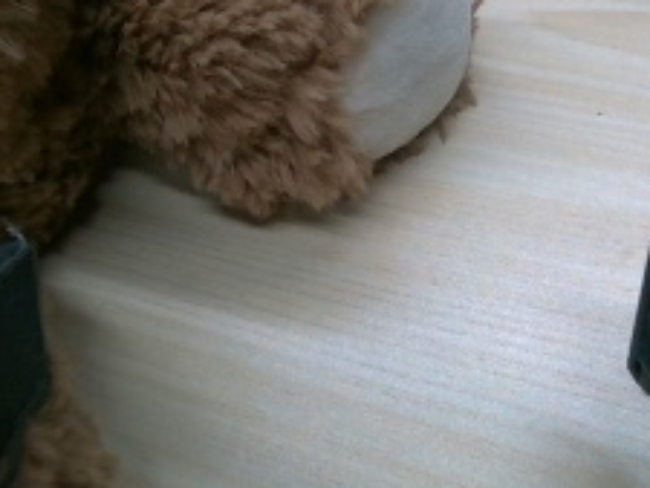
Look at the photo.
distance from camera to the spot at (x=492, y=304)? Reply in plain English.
Looks like 12.7 centimetres.

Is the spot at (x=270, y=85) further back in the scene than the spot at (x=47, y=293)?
No

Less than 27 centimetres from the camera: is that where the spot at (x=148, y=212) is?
Yes

